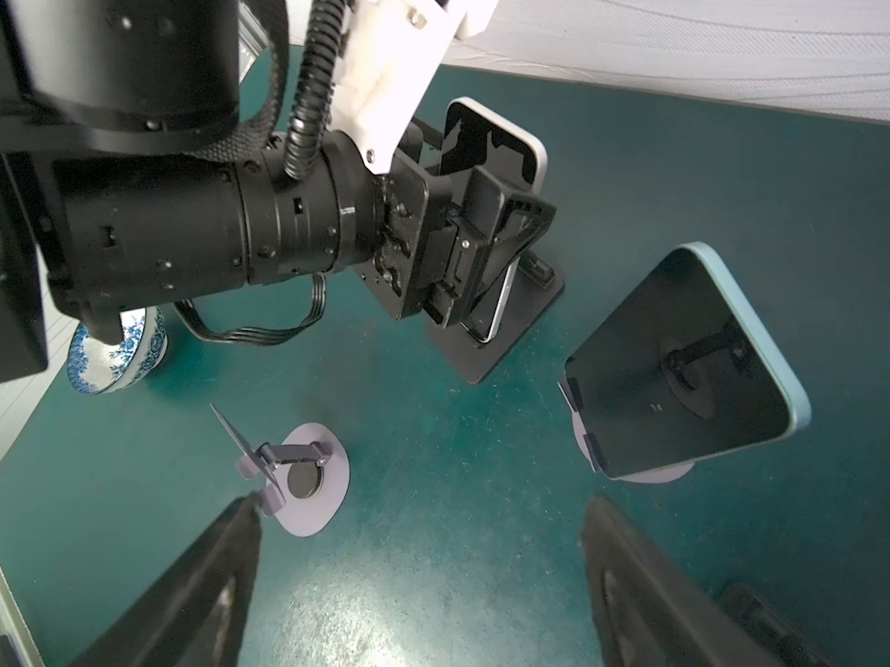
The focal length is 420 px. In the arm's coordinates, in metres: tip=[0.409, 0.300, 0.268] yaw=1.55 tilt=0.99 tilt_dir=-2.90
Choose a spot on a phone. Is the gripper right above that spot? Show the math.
Phone: pixel (682, 386)
Where the gripper would land: (543, 510)
Error right in the picture ~ 0.079 m
Error up in the picture ~ 0.043 m
Picture right, in the arm's axes = (cos(yaw), sin(yaw)) = (cos(1.55), sin(1.55)) = (0.021, 1.000)
Picture up, in the arm's axes = (-sin(yaw), cos(yaw)) = (-1.000, 0.021)
Move = error right * picture right + error up * picture up = 0.079 * (0.021, 1.000) + 0.043 * (-1.000, 0.021) = (-0.041, 0.080) m
Goal = tip + move = (0.409, 0.300) + (-0.041, 0.080) = (0.368, 0.380) m
Distance to move = sqrt((-0.041)**2 + 0.080**2) = 0.090 m
Lined up (within 0.02 m)? 0.090 >= 0.02, so no
